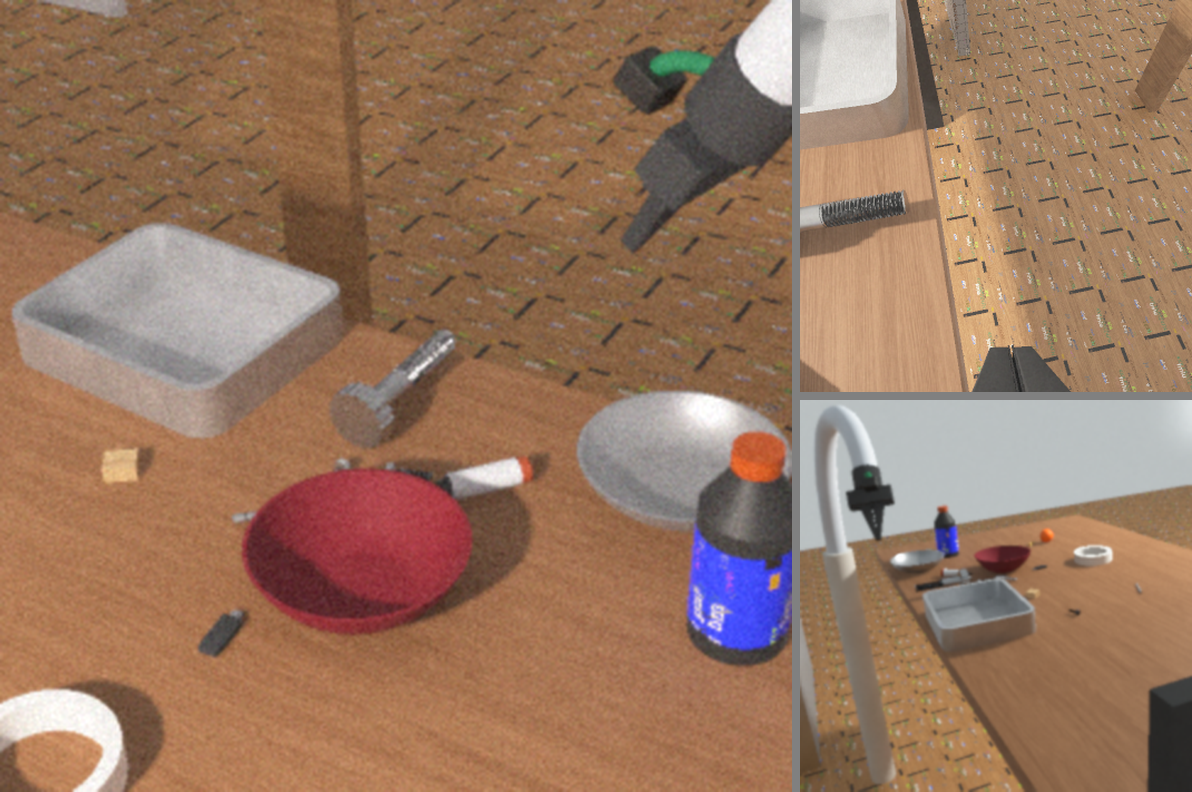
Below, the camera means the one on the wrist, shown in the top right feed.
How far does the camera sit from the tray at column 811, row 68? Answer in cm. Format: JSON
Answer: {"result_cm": 36.0}
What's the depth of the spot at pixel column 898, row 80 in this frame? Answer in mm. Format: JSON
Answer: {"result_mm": 296}
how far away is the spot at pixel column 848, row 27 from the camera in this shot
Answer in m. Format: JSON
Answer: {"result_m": 0.398}
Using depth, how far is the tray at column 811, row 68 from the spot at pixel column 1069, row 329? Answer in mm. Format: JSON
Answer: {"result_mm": 966}
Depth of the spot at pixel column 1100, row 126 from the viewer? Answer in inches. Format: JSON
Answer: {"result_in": 56.1}
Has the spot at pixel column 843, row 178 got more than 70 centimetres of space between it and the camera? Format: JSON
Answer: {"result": false}
